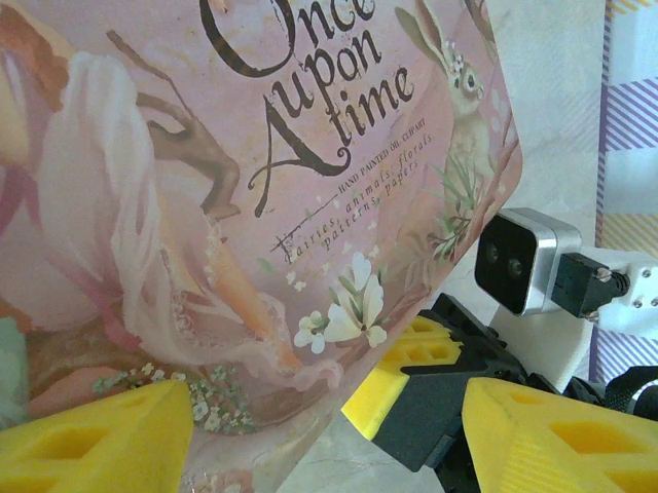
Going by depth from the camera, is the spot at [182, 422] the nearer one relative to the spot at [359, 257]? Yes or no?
yes
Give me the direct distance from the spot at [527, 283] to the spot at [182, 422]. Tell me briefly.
5.9 in
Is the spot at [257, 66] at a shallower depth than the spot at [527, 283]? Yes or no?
yes
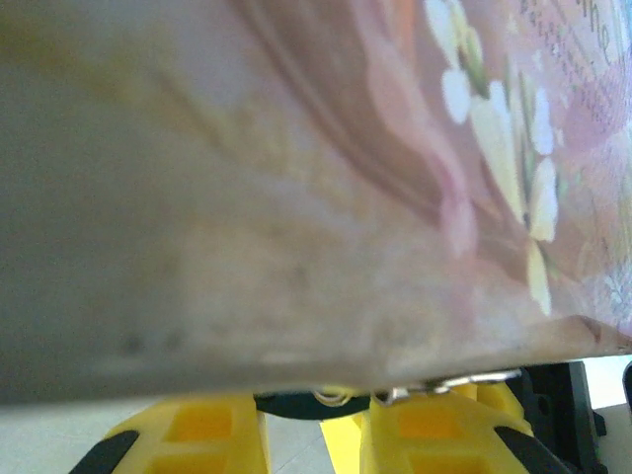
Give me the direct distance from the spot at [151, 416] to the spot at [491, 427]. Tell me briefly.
2.2 in
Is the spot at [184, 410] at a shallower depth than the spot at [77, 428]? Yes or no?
yes
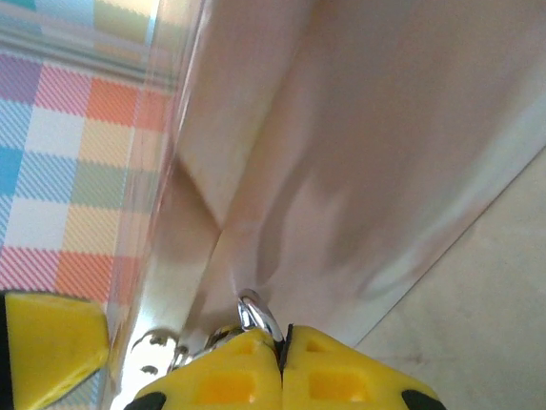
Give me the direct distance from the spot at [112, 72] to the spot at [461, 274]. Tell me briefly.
31.7 in
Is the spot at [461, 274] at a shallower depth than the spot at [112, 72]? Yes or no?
yes
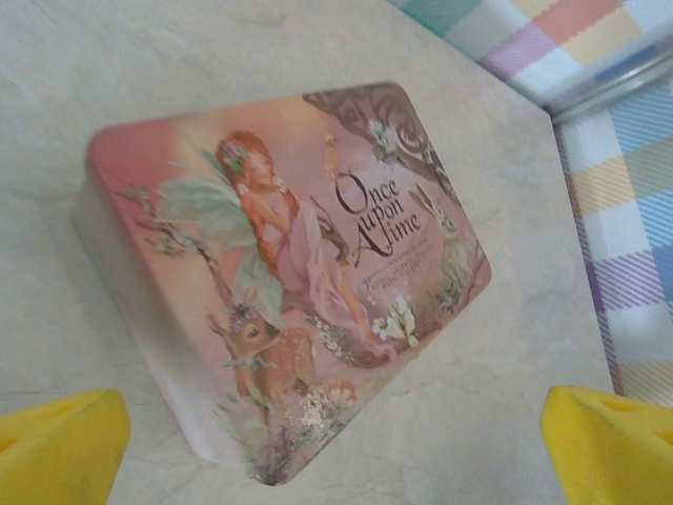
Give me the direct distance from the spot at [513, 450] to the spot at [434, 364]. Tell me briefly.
5.6 in
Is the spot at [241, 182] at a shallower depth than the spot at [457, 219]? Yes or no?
yes
